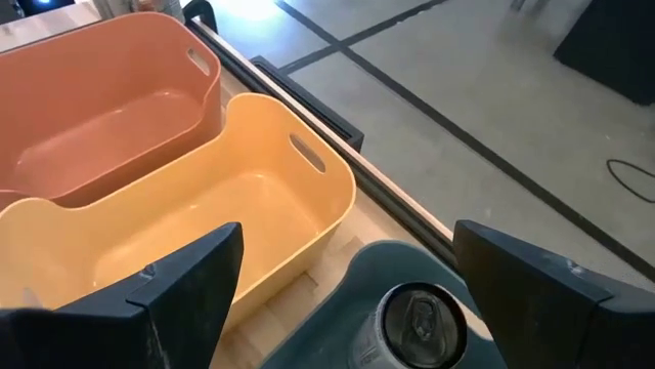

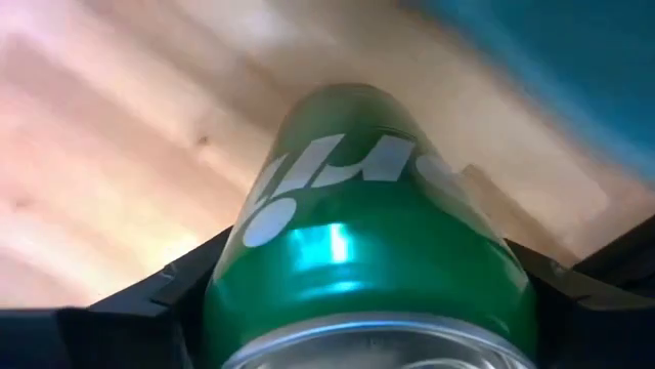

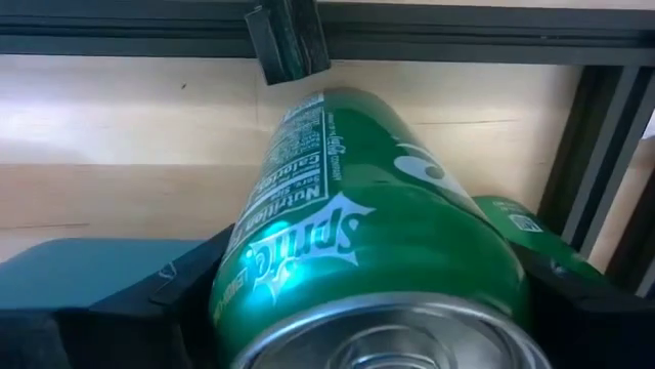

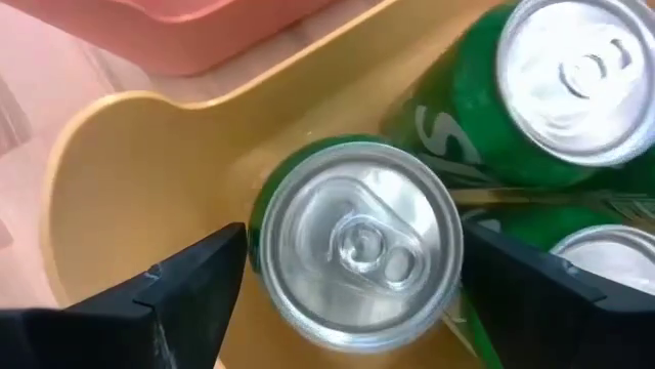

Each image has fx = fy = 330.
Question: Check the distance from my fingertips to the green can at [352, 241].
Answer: 26 mm

